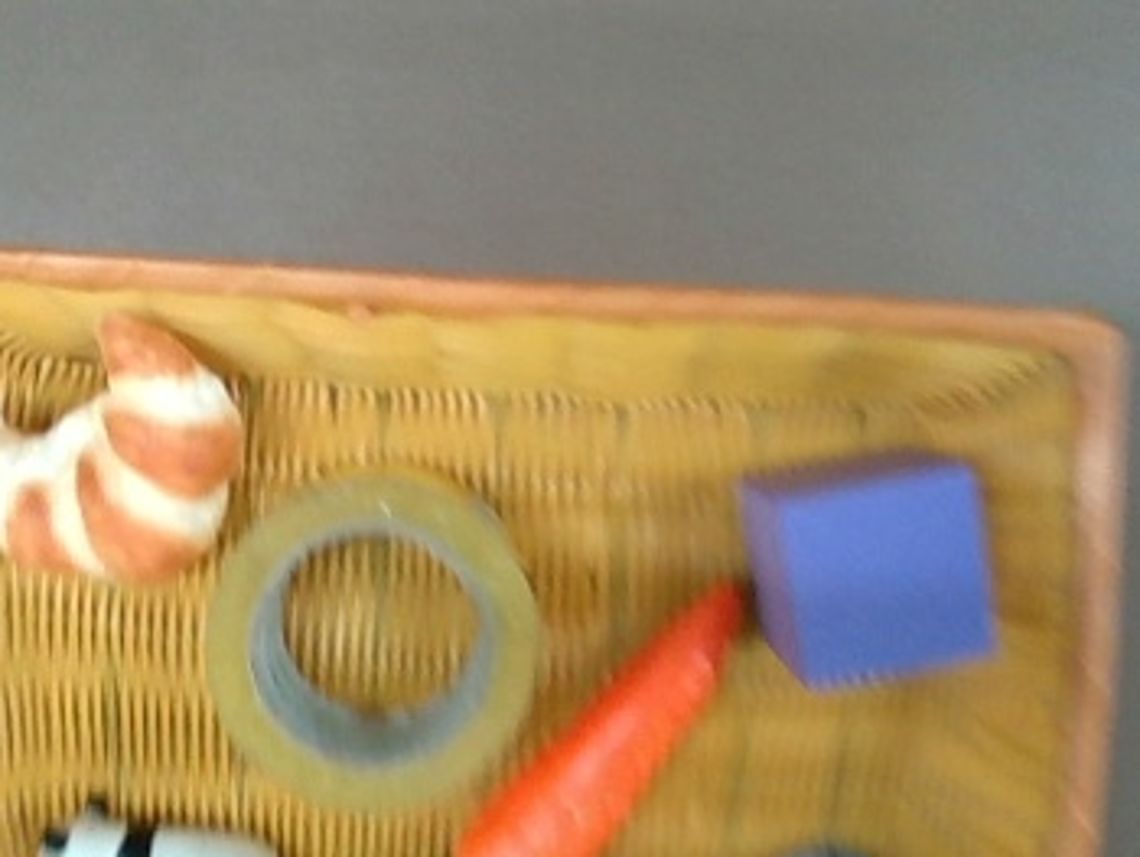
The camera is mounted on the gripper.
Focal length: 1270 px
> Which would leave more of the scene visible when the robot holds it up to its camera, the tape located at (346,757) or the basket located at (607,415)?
The tape.
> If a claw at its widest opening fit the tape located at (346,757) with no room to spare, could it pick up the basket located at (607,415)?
No.
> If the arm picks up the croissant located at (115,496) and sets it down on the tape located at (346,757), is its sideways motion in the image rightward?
Yes.
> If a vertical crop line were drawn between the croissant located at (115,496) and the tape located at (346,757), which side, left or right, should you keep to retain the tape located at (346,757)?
Right.
